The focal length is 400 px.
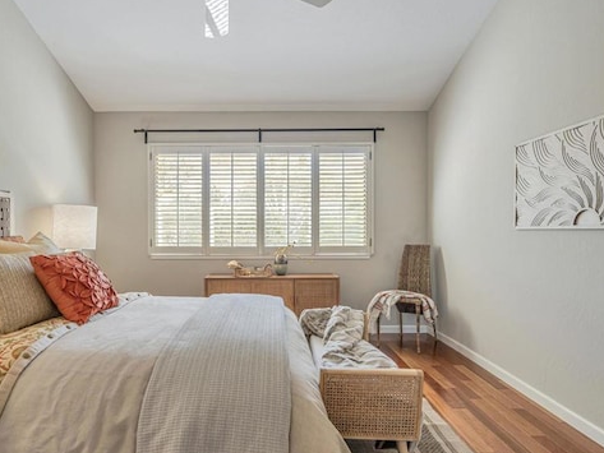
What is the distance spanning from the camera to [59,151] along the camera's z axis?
3.69 metres

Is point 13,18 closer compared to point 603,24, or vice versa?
point 603,24

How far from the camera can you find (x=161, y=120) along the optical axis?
4534 millimetres

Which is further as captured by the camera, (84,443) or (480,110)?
(480,110)

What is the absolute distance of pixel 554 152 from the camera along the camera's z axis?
8.90 ft

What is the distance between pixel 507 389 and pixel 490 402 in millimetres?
331

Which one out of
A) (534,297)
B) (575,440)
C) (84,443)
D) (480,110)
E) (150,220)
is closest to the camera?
(84,443)

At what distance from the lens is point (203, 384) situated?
4.30 feet

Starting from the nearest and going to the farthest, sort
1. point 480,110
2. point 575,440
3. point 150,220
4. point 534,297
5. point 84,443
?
point 84,443, point 575,440, point 534,297, point 480,110, point 150,220

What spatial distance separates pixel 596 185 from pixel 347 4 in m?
2.20

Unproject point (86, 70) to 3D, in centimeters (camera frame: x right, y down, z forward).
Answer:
(-213, -153, 384)

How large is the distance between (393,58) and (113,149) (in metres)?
3.17

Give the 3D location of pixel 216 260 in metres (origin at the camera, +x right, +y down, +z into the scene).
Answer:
(-0.99, 0.40, 4.57)

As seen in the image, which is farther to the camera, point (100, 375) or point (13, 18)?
point (13, 18)

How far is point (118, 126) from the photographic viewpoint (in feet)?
14.8

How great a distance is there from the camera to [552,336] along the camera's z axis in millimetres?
2721

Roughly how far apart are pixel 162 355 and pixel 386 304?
2.81 metres

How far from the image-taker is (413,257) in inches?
176

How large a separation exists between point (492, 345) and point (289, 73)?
3.08m

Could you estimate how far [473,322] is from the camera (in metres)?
3.74

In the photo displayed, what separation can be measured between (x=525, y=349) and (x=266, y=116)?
10.9 feet

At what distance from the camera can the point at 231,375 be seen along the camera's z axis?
4.41 feet

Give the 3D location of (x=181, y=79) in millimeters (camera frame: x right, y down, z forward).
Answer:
(-1233, -1498, 4061)
